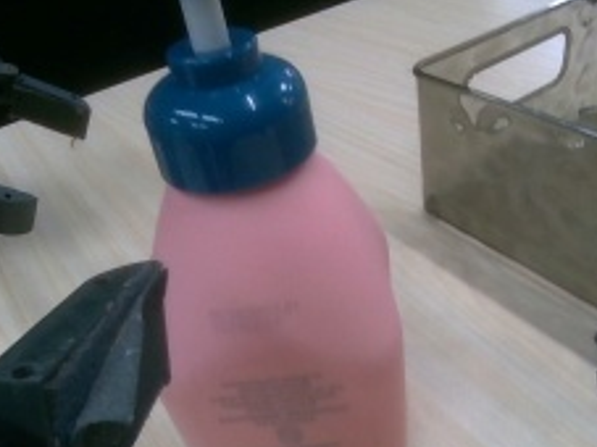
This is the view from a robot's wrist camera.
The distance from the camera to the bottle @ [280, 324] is 13.5 centimetres.
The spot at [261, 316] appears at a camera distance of 13.4 centimetres.
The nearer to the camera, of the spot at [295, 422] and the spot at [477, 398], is the spot at [295, 422].
